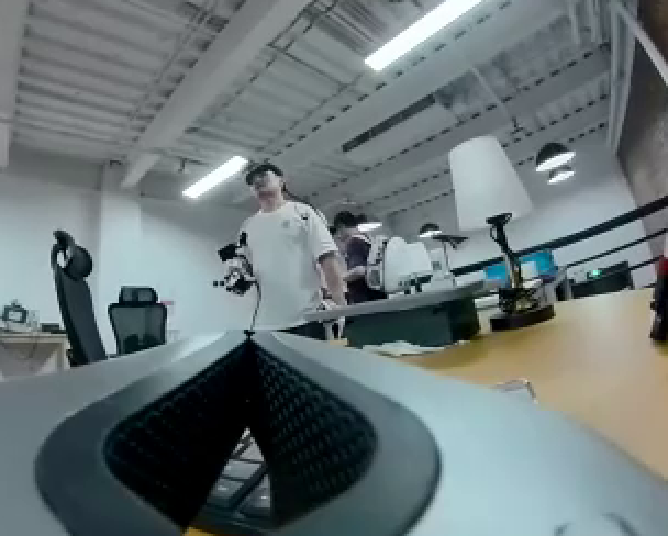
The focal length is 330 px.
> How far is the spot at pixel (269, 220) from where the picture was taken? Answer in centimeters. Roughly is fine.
168cm.
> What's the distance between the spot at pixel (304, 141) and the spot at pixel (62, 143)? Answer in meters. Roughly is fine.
3.15m.
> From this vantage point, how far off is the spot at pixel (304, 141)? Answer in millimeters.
4094mm.
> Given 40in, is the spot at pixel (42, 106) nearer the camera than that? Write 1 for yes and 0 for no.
0
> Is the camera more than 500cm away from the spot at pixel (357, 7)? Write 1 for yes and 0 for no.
0
